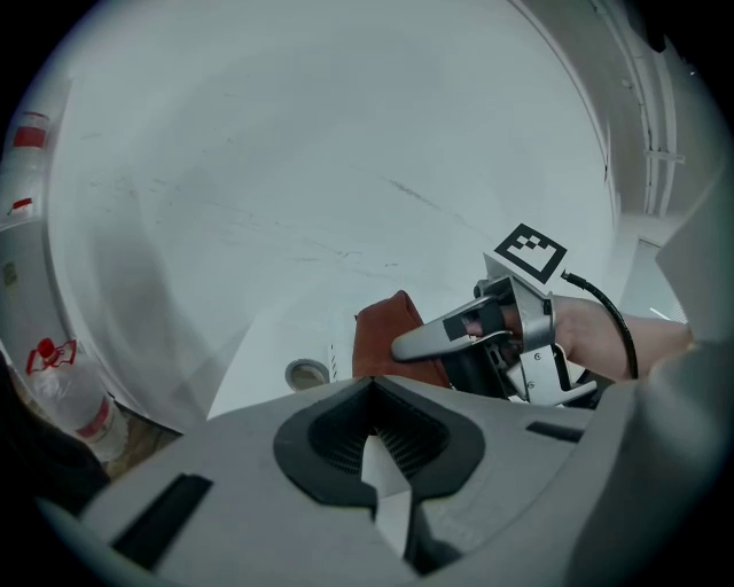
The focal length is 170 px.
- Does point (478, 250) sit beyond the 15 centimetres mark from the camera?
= yes
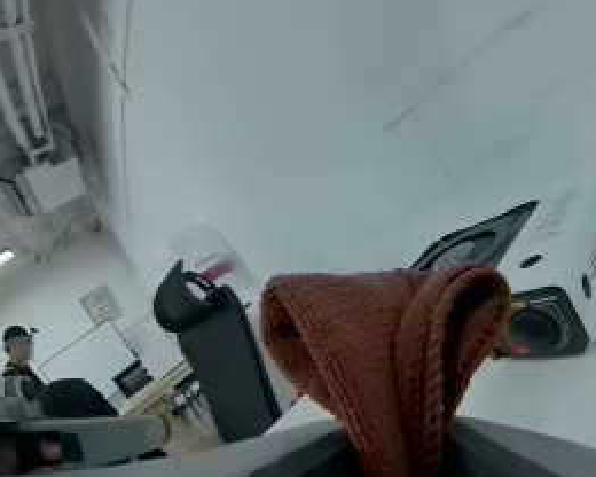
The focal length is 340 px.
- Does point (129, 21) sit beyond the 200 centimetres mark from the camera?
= no
